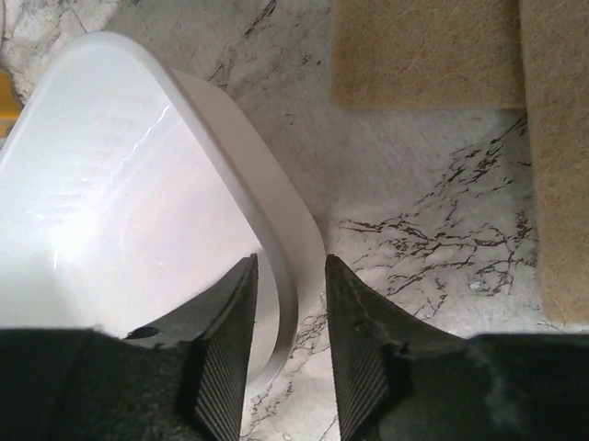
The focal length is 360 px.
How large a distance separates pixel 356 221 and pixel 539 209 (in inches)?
2.93

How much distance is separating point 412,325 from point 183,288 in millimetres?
169

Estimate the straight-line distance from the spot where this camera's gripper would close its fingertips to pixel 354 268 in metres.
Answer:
0.045

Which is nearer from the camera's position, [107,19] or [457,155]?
[457,155]

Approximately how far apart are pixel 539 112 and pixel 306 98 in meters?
0.097

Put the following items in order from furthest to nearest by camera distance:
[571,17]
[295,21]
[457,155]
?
[295,21]
[457,155]
[571,17]

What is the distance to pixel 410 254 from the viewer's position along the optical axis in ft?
0.540

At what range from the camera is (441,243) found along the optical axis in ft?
0.518

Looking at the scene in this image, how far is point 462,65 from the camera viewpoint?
0.440 feet

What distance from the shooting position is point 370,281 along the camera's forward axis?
176 mm

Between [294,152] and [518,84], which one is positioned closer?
[518,84]

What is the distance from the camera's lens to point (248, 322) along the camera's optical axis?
118 millimetres

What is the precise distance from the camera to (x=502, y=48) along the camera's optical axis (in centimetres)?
12.8

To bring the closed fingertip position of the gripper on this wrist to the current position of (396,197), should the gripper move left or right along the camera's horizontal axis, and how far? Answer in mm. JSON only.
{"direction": "right", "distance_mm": 51}

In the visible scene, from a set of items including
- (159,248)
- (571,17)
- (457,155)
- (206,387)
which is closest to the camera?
(206,387)

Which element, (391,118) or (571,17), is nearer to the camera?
(571,17)

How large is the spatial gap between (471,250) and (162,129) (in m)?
0.173

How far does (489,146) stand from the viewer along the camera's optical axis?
14.3 centimetres

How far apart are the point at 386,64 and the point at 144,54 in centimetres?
9.5

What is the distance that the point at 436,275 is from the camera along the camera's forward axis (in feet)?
0.529

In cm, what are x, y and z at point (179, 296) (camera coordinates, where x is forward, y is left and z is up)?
(21.9, 7.2, -4.5)

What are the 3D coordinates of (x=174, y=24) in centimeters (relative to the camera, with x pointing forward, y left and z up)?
(20.1, 6.9, 11.2)

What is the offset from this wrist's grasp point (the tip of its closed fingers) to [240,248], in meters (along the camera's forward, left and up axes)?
(0.054, 0.026, 0.003)

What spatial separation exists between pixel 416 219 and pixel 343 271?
0.057 meters

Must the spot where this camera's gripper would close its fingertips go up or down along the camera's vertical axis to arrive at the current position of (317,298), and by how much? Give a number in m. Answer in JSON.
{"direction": "down", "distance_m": 0.021}

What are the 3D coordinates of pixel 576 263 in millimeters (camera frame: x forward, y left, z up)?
(125, -98, -14)

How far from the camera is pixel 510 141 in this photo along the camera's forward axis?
0.140 metres
